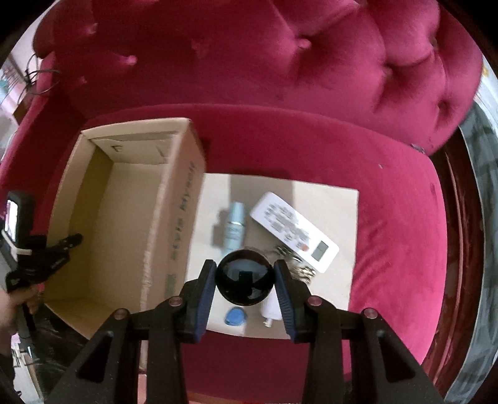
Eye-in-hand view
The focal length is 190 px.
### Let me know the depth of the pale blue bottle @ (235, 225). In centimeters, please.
25.2 cm

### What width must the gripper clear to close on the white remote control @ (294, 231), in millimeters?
46 mm

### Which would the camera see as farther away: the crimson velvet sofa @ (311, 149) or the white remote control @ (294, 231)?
the crimson velvet sofa

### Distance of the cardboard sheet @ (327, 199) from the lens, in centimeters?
26.9 cm

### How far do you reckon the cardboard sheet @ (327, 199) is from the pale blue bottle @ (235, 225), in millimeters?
142 mm

